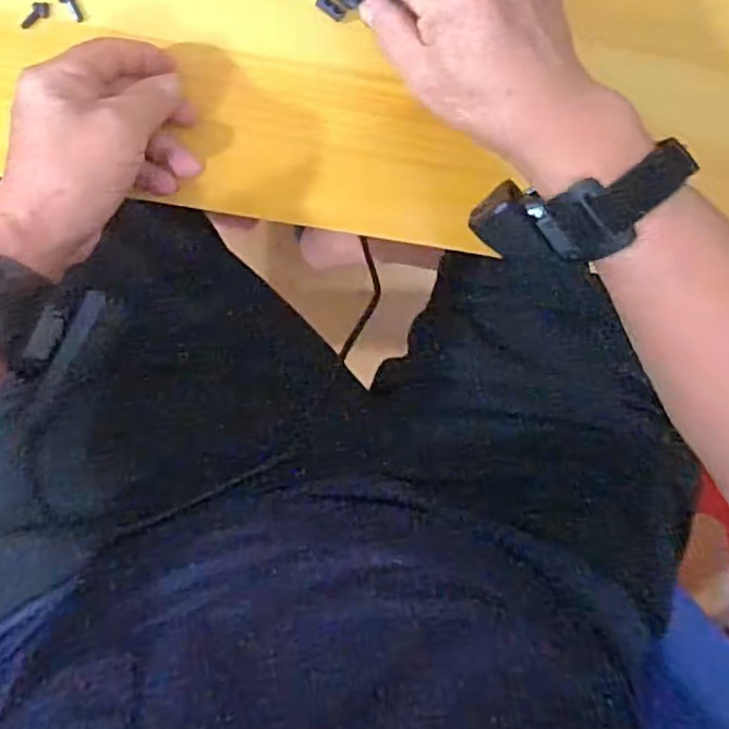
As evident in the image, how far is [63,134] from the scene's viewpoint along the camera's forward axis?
30.3 centimetres

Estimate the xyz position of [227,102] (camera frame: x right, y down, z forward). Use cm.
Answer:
(-7.9, -15.0, 38.2)

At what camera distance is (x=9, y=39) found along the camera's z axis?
0.355 m

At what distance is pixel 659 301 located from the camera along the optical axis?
1.095 ft

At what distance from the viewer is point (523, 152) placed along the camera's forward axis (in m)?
0.326

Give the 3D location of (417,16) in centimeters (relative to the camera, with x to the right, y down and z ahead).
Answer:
(2.6, -16.6, 31.4)

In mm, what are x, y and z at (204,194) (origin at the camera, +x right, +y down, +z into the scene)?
(-93, -99, 396)

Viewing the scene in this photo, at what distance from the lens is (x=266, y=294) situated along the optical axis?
1.539 feet

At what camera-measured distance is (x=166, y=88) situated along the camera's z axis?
1.147ft

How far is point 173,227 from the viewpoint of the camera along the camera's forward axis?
1.453ft

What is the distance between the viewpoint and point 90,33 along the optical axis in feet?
1.193

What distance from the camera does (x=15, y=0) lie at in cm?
35.0
